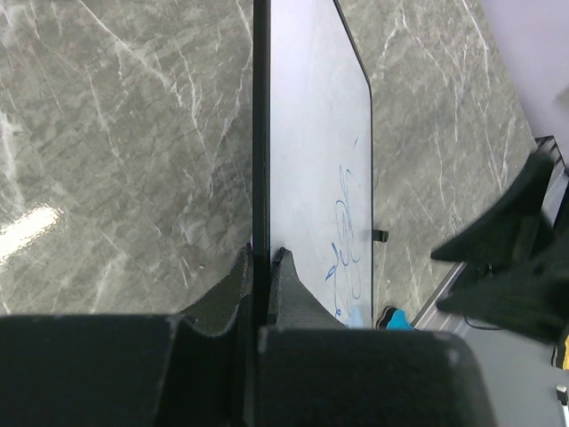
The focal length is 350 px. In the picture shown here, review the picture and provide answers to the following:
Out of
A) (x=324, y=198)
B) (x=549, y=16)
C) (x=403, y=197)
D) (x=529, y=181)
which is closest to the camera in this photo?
(x=324, y=198)

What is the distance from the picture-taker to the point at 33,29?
0.888 feet

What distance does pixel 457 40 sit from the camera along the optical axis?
1.701 feet

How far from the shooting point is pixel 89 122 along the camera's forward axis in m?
0.29

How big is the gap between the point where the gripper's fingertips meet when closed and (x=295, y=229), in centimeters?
2.3

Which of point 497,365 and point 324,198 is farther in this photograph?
point 497,365

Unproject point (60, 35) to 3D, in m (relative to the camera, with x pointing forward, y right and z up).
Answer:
(0.279, -0.181, 0.146)

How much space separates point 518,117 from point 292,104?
1.989 ft

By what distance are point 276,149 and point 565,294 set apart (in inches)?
8.59

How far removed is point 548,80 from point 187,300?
0.68m

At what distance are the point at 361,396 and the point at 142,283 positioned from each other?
0.31 m

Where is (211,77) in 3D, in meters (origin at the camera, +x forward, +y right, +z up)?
(0.338, -0.070, 0.135)

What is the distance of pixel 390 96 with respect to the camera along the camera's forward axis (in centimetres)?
45.2

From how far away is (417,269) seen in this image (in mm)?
475

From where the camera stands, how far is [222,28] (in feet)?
1.13

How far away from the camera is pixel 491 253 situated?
29.5 cm

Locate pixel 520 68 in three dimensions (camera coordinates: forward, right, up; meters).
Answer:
(0.593, 0.409, 0.253)

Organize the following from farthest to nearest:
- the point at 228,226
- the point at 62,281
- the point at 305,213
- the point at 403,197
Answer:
the point at 403,197, the point at 228,226, the point at 62,281, the point at 305,213

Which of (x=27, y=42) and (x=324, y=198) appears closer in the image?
(x=324, y=198)

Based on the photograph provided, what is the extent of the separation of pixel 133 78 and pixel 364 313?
0.31m

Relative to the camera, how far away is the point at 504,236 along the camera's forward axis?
0.28 m

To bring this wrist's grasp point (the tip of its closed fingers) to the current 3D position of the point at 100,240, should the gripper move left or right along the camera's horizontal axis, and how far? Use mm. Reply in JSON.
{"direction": "left", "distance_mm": 149}

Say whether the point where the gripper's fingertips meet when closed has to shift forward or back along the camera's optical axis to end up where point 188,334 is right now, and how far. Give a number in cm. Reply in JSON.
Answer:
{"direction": "back", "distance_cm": 10.9}

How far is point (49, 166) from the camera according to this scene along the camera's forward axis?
0.28 meters

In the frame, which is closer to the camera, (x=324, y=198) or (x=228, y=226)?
(x=324, y=198)

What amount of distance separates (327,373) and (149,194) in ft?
1.01

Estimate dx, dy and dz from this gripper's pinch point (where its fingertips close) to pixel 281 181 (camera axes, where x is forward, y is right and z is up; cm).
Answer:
(0.2, 0.5, 3.3)
